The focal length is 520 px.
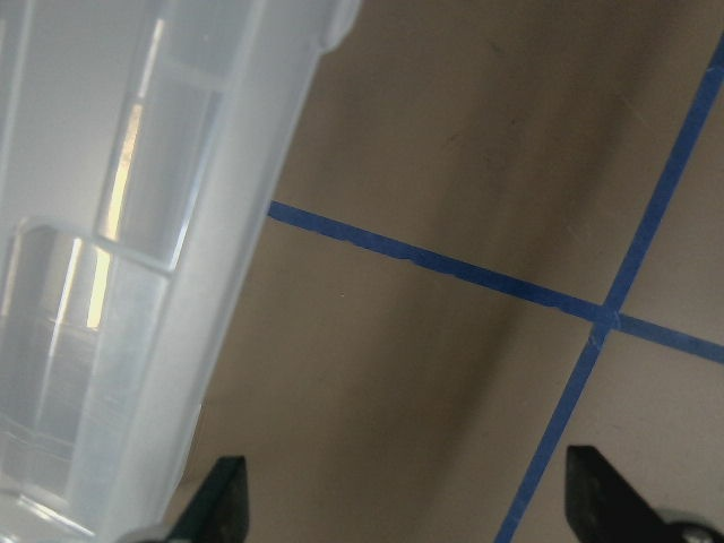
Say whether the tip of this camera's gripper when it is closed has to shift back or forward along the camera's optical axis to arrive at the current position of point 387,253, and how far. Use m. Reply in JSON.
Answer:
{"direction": "forward", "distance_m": 0.134}

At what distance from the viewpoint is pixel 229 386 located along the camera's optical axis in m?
0.32

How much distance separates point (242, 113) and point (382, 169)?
7.8 cm

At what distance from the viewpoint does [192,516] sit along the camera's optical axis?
0.11 meters

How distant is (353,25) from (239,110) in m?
0.07

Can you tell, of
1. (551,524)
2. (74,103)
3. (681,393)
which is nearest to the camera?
(74,103)

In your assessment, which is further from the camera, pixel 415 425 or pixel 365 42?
pixel 415 425

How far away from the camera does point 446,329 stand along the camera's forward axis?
0.989ft

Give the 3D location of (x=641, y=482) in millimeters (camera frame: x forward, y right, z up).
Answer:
(316, 166, -130)

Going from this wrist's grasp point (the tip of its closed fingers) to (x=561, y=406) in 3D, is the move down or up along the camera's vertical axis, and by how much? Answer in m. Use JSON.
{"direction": "down", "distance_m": 0.022}

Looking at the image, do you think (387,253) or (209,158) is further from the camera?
(387,253)

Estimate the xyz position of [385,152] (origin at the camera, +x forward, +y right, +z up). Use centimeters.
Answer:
(28.0, 0.9, 6.2)

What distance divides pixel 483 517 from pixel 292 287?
189mm

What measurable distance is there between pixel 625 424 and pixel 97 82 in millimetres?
345

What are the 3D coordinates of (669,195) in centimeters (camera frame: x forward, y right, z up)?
(27.5, 15.9, 3.8)

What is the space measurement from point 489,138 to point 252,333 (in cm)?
17.3

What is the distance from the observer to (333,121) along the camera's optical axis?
27.8 centimetres

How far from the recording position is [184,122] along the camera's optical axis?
0.27 m

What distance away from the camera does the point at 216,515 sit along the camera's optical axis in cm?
11.6

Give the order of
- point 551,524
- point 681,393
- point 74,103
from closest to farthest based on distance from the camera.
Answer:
point 74,103
point 681,393
point 551,524

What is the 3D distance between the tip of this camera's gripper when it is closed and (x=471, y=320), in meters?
0.15

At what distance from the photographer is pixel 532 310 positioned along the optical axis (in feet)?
0.97

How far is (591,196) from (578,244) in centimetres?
2.7

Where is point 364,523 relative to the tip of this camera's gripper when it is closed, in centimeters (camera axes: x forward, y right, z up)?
(17.7, -1.3, -10.4)

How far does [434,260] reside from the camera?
0.29 meters

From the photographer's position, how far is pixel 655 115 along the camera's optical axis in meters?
0.27

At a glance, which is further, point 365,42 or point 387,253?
point 387,253
